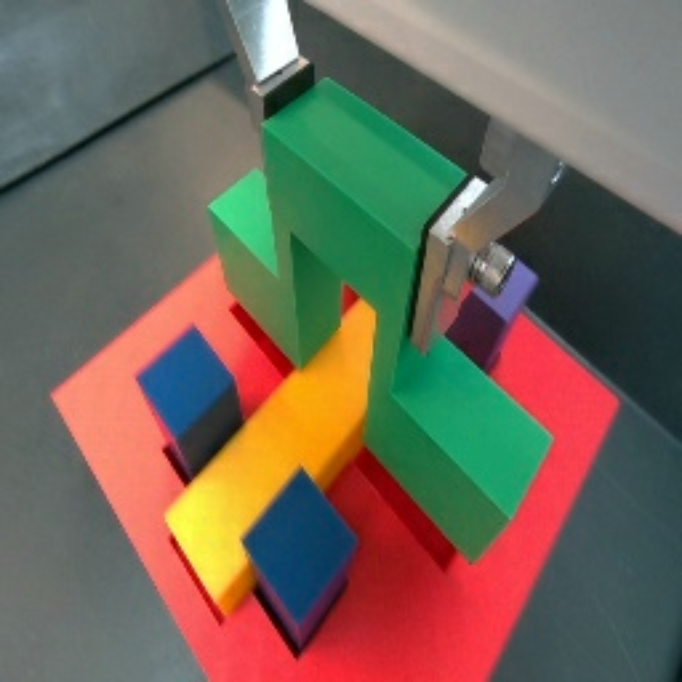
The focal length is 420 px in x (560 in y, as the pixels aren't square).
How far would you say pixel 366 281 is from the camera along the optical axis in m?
0.130

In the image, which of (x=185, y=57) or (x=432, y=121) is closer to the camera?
(x=432, y=121)

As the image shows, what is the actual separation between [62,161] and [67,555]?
0.905 ft

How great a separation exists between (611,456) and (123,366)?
32.0 cm

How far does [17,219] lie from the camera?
34.7 cm

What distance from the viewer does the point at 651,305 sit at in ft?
0.895

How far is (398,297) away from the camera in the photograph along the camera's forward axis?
121mm

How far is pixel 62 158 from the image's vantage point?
38.4cm

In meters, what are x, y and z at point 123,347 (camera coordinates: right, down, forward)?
(-0.122, 0.003, 0.240)

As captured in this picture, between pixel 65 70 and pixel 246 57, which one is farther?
pixel 65 70

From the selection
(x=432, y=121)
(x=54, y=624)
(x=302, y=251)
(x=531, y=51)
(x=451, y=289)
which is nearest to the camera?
(x=531, y=51)

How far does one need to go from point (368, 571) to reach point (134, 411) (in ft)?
0.454

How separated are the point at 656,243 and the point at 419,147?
8.71 inches

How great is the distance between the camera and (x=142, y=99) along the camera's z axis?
0.413 m

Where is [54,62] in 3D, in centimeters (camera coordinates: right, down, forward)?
(-25.2, -18.9, 37.2)

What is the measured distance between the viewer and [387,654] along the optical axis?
0.593ft

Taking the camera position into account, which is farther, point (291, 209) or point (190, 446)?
point (190, 446)

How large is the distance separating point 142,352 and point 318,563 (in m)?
0.152

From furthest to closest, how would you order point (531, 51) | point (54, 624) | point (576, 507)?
1. point (576, 507)
2. point (54, 624)
3. point (531, 51)

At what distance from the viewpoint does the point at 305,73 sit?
0.137 meters

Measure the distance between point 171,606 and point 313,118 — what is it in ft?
0.545

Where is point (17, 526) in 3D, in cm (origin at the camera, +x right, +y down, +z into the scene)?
(-18.9, 8.3, 24.6)

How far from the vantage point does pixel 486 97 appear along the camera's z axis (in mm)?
73
